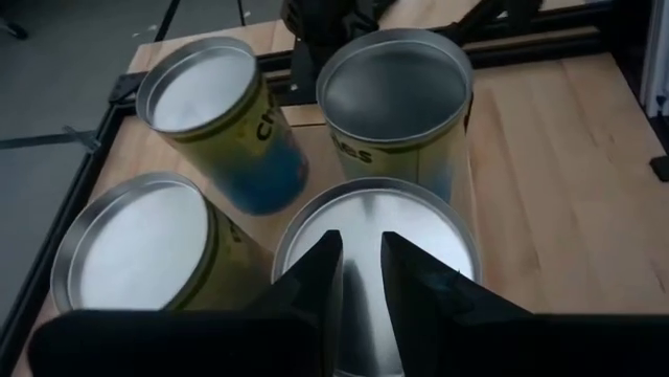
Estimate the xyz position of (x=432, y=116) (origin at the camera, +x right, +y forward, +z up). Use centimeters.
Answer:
(3.9, 13.8, 3.0)

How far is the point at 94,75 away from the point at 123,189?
2.71 m

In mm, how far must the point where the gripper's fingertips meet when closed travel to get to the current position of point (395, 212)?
22

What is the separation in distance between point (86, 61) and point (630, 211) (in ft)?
9.98

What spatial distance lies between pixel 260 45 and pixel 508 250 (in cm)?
50.0

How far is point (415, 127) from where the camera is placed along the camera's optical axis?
137mm

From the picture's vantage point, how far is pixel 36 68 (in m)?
2.44

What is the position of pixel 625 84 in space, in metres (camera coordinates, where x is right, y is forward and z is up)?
(0.350, 0.405, 0.129)

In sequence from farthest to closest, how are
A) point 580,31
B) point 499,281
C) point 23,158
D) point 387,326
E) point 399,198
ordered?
point 23,158
point 580,31
point 499,281
point 399,198
point 387,326

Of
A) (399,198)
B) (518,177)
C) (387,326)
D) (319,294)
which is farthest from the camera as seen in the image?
(518,177)

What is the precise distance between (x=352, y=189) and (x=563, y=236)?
0.997 feet

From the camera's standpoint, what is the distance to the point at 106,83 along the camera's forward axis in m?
2.19

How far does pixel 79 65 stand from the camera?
2.35m

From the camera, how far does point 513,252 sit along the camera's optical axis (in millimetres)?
337

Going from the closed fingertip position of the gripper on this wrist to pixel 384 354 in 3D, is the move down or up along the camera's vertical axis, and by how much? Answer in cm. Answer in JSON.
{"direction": "down", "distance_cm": 2.9}

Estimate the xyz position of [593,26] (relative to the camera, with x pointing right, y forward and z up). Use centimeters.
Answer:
(33.7, 44.0, 21.6)

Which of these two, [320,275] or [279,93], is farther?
[279,93]

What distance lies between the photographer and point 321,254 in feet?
0.28

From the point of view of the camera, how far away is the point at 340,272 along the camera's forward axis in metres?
0.08

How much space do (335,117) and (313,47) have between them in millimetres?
335

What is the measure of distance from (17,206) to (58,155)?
33.6cm

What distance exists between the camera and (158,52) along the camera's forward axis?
0.63 meters

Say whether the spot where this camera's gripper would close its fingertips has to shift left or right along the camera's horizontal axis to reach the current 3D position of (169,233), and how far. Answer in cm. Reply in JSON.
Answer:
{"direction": "left", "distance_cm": 7.7}

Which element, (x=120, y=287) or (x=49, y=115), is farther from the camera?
(x=49, y=115)

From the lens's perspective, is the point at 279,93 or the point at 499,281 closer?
the point at 499,281

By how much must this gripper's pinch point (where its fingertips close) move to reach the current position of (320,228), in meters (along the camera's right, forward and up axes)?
(-0.016, 0.016, 0.005)

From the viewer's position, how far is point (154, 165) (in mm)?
494
